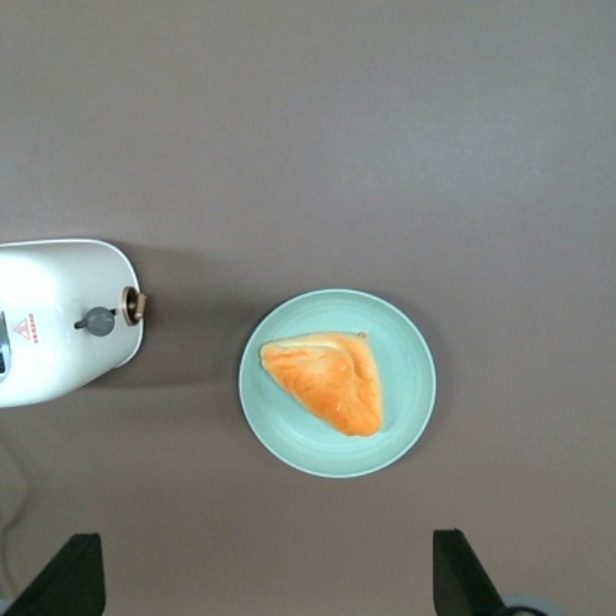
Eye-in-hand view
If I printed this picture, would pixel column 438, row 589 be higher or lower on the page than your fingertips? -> lower
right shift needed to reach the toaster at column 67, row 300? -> no
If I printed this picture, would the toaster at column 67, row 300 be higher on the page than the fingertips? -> yes
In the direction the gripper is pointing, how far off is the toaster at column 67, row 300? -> 29.5 centimeters
